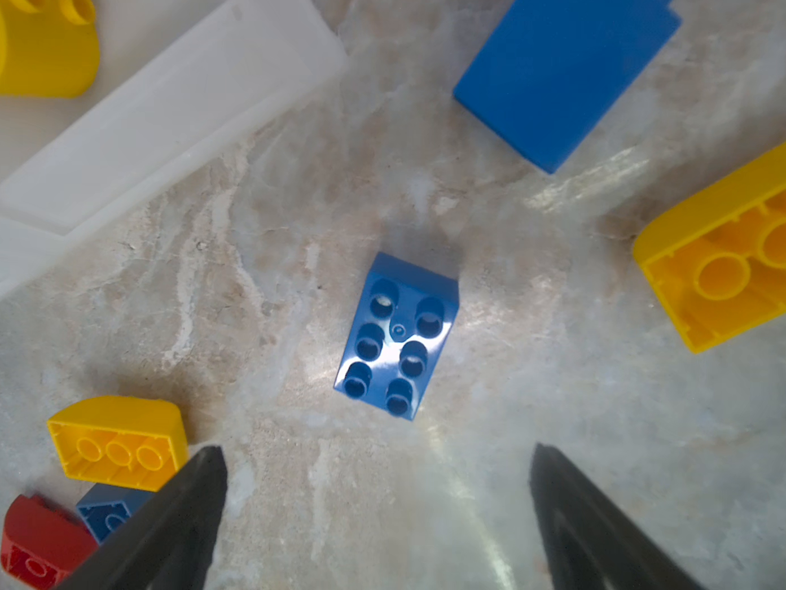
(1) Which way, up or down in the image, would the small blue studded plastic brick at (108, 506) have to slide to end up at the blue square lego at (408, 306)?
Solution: up
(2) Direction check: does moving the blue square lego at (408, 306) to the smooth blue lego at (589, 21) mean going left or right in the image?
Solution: right
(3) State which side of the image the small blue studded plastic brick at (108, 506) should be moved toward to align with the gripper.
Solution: right
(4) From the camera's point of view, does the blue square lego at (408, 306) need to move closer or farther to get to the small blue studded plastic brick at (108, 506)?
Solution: farther
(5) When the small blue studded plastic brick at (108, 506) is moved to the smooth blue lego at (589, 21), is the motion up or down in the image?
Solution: up
